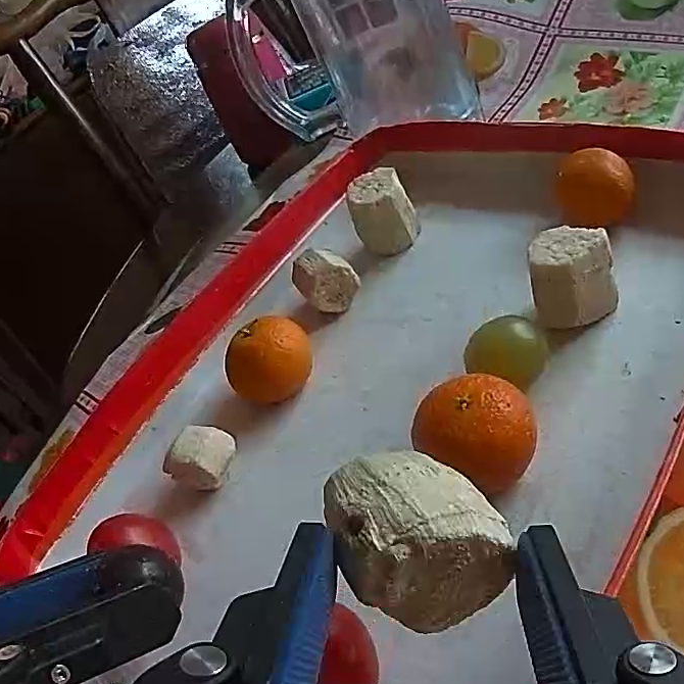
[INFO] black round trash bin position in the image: not in view
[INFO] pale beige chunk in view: true
